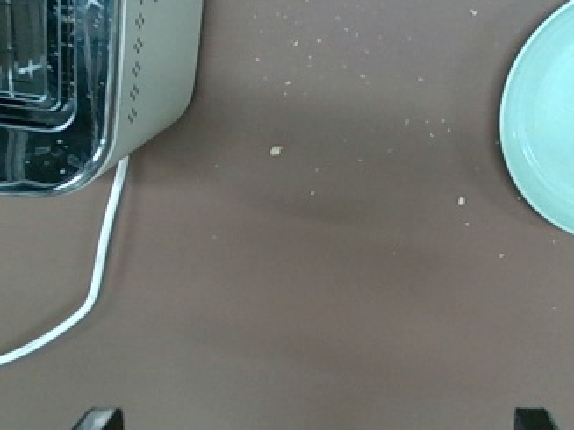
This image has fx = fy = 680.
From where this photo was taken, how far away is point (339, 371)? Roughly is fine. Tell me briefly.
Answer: Measured from the camera, point (339, 371) is 60 cm away.
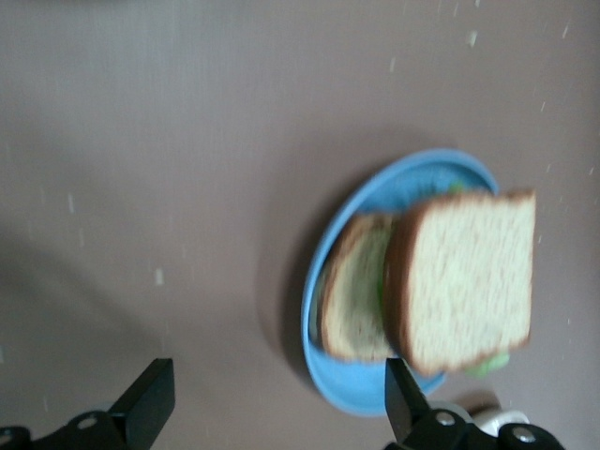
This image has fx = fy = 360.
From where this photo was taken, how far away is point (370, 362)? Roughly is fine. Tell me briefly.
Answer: Measured from the camera, point (370, 362) is 25 cm away.
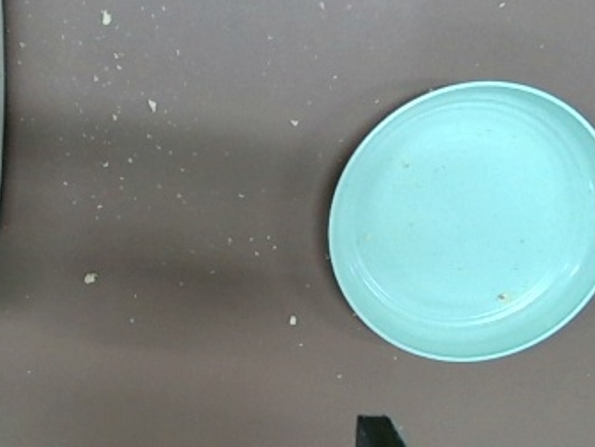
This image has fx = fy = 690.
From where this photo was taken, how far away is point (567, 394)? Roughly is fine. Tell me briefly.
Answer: Measured from the camera, point (567, 394) is 56 cm away.
